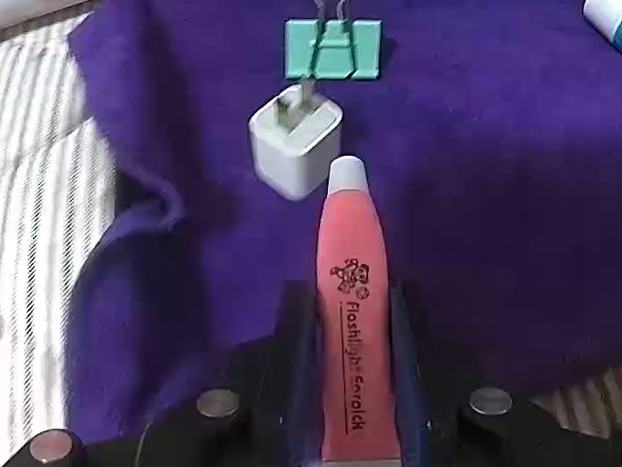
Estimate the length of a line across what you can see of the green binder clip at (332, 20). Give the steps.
Actual size ≈ 4.1 cm
Endpoints: (287, 20), (378, 20)
Size in pixels = 378 - 287 = 91 px
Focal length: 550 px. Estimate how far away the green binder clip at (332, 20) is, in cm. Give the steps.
Distance = focal length * actual size / size in pixels = 550 * 4.1 / 91 = 24.8 cm
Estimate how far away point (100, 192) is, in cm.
21.0
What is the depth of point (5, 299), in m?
0.178
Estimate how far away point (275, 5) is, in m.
0.256
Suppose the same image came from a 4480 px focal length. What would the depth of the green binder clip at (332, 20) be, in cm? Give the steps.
Distance = focal length * actual size / size in pixels = 4480 * 4.1 / 91 = 201.8 cm
